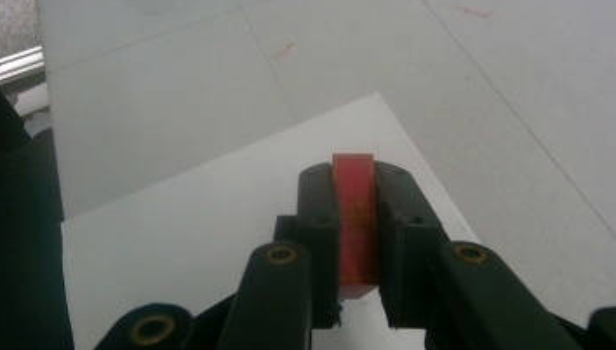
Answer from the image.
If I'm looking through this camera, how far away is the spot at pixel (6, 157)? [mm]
About 185 mm.

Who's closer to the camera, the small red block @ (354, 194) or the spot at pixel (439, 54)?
The small red block @ (354, 194).

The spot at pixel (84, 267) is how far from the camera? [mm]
About 149 mm.

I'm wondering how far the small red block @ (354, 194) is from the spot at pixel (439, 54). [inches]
About 4.8 in.

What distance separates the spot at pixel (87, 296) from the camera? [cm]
About 14.5 cm.

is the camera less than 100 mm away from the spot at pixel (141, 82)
No.

